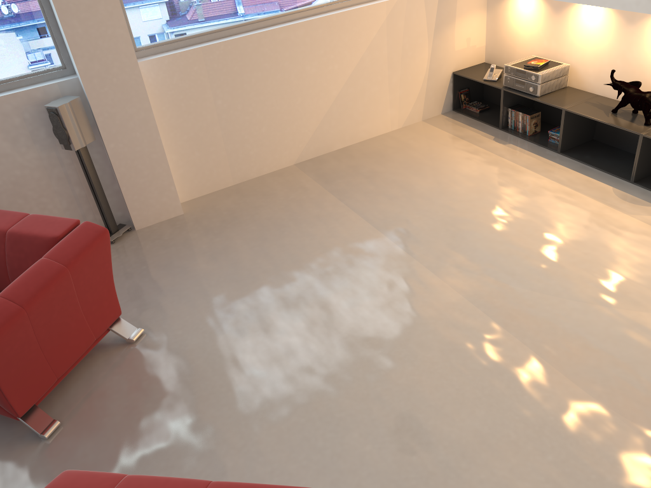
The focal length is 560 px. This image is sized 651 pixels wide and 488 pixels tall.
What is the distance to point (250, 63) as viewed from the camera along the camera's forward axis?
4558 mm

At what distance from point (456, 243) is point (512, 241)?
0.37 meters

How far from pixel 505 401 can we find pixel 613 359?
632mm

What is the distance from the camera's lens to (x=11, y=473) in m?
2.71

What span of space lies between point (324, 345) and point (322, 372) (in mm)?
200

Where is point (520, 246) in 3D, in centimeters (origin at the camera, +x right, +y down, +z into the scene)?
(129, 1, 373)

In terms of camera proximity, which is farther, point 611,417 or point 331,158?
point 331,158

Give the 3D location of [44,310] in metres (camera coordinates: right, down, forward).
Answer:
(-1.41, 0.33, 2.83)

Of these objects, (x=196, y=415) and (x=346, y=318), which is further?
(x=346, y=318)

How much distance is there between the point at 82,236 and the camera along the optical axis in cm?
309

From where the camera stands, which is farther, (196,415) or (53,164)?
(53,164)

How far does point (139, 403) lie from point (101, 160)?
84.5 inches

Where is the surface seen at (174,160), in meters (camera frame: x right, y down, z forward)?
(-1.24, -0.68, 4.62)

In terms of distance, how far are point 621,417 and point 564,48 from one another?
3393 mm

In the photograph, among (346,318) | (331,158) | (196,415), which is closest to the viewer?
(196,415)

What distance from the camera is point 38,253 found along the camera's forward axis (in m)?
3.13

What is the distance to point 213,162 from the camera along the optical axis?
479cm

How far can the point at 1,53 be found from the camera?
3.83m

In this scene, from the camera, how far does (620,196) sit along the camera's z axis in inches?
161

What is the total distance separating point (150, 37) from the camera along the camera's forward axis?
4.23 meters

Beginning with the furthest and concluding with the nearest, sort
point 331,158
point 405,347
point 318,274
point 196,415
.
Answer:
point 331,158, point 318,274, point 405,347, point 196,415

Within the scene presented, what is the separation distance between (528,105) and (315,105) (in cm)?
201

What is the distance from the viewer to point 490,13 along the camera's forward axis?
5410 mm
